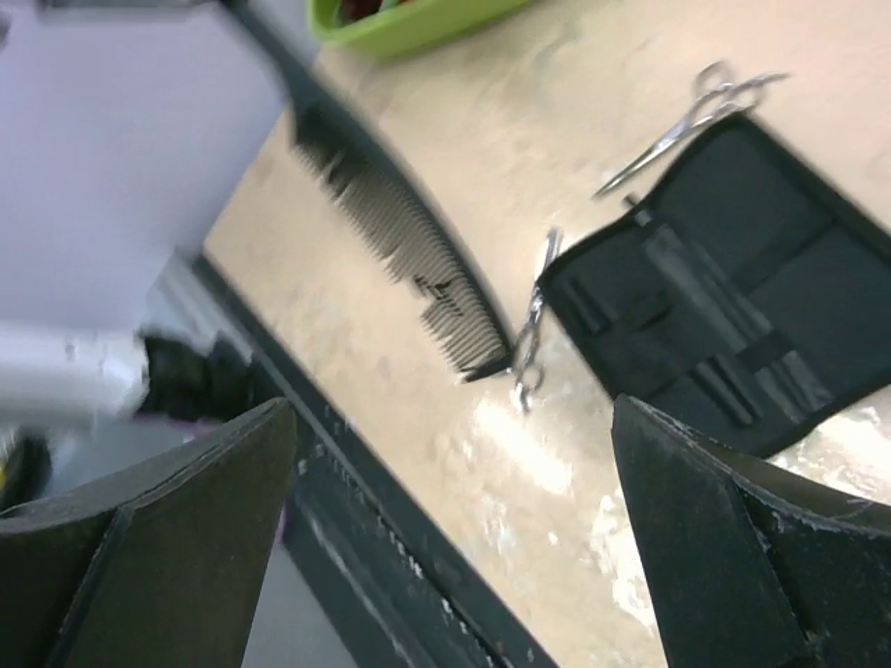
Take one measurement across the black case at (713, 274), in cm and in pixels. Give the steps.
Actual size ≈ 21.3 cm
Edges: (646, 197), (833, 412)
Size in pixels = √((833 − 646)² + (412 − 197)²) = 285 px
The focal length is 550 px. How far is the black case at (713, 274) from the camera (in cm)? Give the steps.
Distance from the camera = focal length × actual size / size in pixels = 550 × 21.3 / 285 = 41.1 cm
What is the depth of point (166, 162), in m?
0.727
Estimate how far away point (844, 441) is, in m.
0.361
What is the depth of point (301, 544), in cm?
57.2
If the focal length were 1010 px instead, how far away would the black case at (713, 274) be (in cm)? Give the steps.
Distance from the camera = focal length × actual size / size in pixels = 1010 × 21.3 / 285 = 75.5 cm
